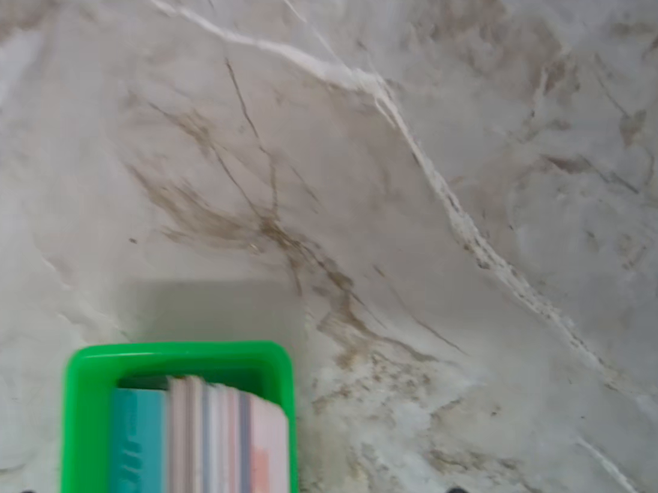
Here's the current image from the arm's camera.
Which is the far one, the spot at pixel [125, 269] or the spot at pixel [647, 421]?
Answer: Between the spot at pixel [647, 421] and the spot at pixel [125, 269], the one that lies farther from the camera is the spot at pixel [647, 421].
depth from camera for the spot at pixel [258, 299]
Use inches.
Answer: From where the picture was taken, the spot at pixel [258, 299] is about 8.1 inches away.
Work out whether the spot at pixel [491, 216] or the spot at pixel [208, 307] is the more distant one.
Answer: Of the spot at pixel [491, 216] and the spot at pixel [208, 307], the one sitting further away is the spot at pixel [491, 216].
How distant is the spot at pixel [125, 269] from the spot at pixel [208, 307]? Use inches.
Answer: Between the spot at pixel [208, 307] and the spot at pixel [125, 269], the distance is 1.9 inches.
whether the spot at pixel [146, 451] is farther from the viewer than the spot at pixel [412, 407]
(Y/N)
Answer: N
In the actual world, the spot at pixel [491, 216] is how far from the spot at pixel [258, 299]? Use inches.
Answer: The spot at pixel [491, 216] and the spot at pixel [258, 299] are 5.2 inches apart.
